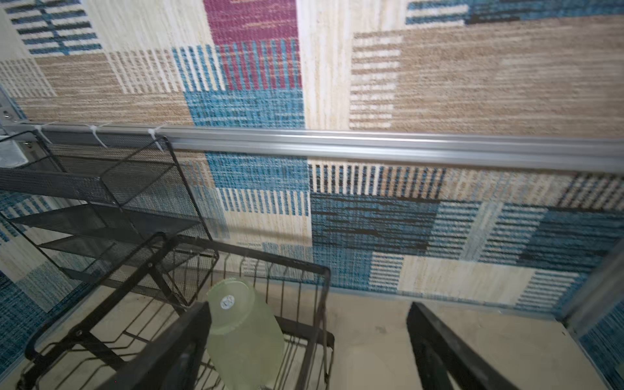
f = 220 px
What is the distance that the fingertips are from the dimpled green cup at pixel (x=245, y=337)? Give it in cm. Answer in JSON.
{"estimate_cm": 14.4}
